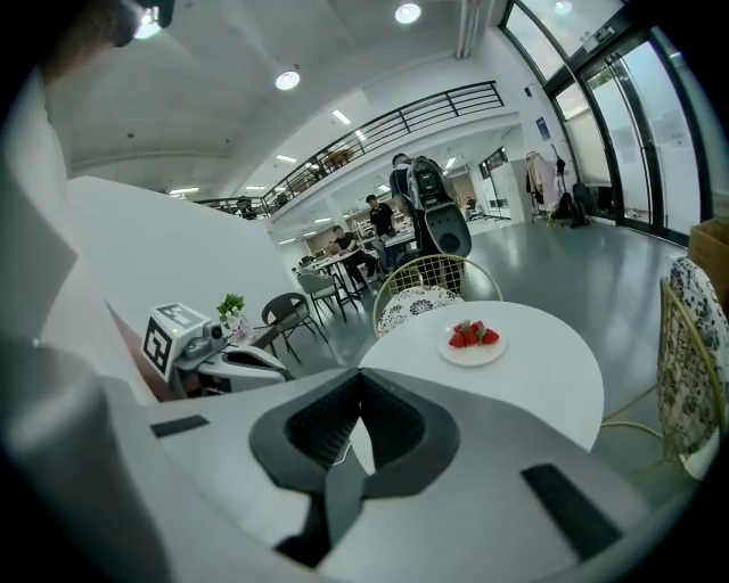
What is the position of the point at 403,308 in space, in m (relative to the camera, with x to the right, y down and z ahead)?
(0.195, 0.101, 0.801)

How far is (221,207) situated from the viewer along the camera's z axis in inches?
150.42

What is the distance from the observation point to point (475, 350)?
1.008ft

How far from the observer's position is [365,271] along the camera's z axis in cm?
342.3

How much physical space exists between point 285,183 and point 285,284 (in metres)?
3.66

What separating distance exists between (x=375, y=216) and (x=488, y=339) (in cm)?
300.6

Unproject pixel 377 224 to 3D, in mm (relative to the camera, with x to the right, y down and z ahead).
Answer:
(266, -1105, 2973)

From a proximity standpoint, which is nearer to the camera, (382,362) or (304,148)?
(382,362)

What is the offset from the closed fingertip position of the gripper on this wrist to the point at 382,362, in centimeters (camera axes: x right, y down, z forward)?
(5.4, 13.3, 29.2)

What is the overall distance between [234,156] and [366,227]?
4740 millimetres

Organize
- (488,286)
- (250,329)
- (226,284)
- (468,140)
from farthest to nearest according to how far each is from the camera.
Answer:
(468,140), (226,284), (488,286), (250,329)

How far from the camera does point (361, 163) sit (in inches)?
147.37

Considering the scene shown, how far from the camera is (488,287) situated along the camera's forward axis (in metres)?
1.71

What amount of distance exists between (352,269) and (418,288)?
2458mm

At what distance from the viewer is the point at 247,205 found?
184.16 inches

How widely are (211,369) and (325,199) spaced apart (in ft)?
16.88

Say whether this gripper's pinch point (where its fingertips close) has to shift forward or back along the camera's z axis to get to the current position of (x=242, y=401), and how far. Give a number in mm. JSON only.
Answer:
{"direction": "back", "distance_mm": 55}

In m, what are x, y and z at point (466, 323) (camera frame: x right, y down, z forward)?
(0.234, 0.084, 0.350)

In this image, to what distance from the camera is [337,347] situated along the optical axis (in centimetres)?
180.0

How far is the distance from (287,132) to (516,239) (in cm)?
602.3

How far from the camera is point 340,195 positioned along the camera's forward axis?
4457 millimetres

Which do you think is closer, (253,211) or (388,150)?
(388,150)

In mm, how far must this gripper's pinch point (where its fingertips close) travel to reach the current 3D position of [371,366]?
329

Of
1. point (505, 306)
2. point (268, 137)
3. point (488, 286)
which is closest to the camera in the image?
point (505, 306)

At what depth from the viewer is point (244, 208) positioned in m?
4.55

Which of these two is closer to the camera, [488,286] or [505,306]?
[505,306]

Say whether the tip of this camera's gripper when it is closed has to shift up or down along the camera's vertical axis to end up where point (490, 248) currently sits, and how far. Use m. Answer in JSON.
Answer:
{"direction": "up", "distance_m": 0.734}
